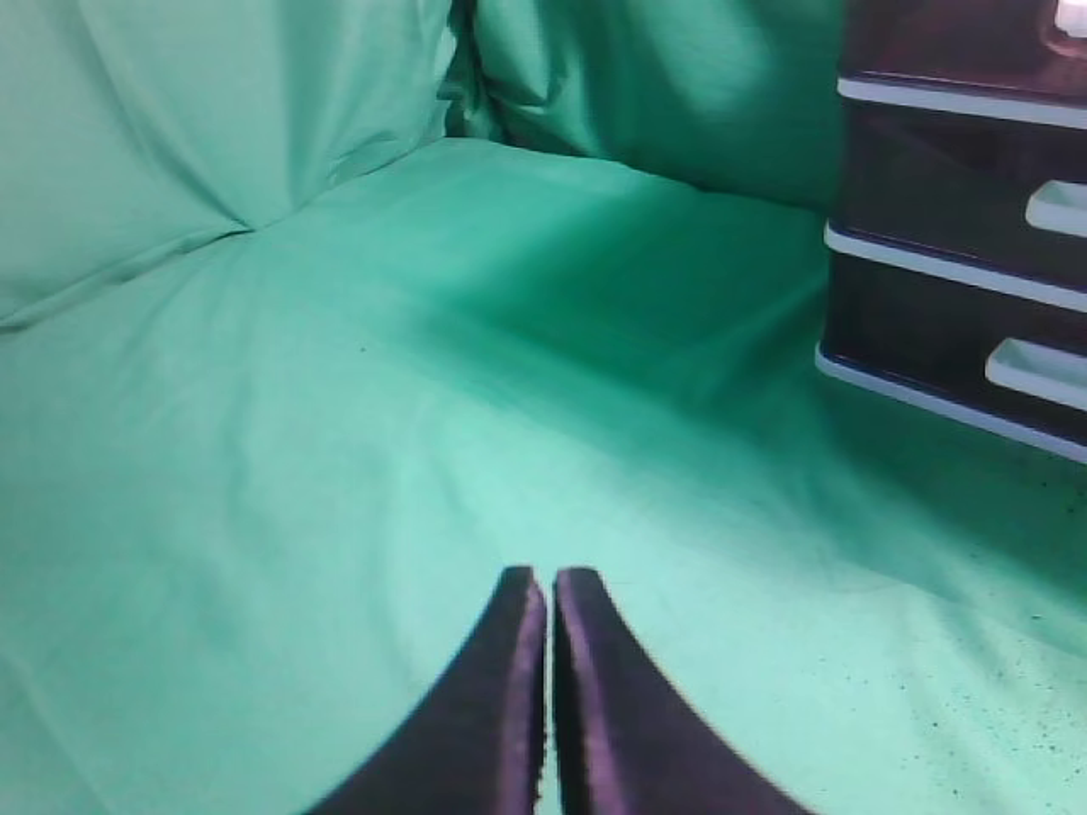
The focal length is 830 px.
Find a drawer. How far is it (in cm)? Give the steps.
Location: (919, 338)
Edges: (946, 414), (977, 287)
Apparent span = sqrt((977 - 946)^2 + (414 - 287)^2) = 131 px
Actual span ≈ 8.1 cm
Depth = focal length * actual span / apparent span = 830 * 8.1 / 131 = 51.3 cm
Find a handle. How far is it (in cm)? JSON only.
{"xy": [1050, 374], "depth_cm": 43.6}
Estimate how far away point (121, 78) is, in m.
0.732
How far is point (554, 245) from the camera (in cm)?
77.1
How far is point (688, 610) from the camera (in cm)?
41.4
